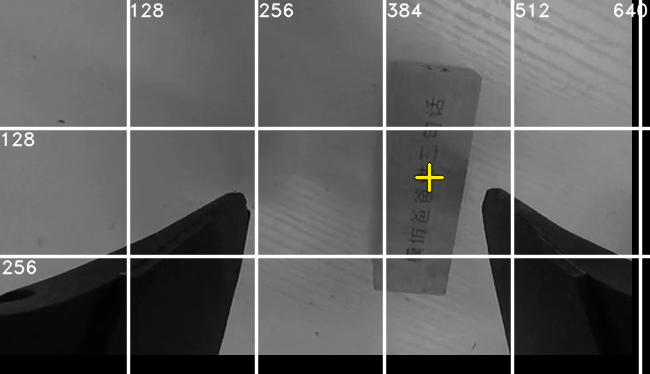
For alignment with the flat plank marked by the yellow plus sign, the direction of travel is right.
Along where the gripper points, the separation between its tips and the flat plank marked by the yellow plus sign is 0.006 m.
